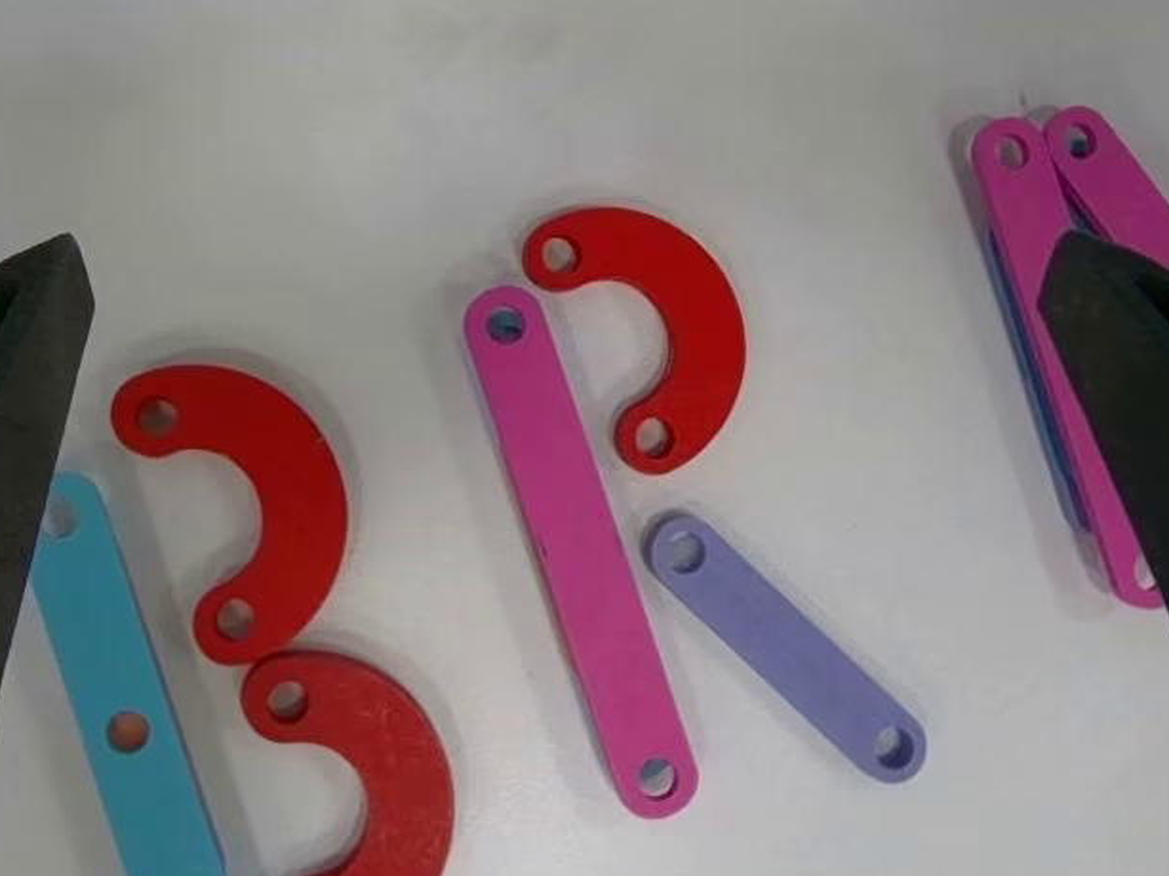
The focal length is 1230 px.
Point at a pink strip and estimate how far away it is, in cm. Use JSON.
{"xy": [537, 425], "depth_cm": 29.5}
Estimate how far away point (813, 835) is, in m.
0.302
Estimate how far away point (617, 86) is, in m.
0.318
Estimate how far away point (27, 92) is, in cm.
30.0
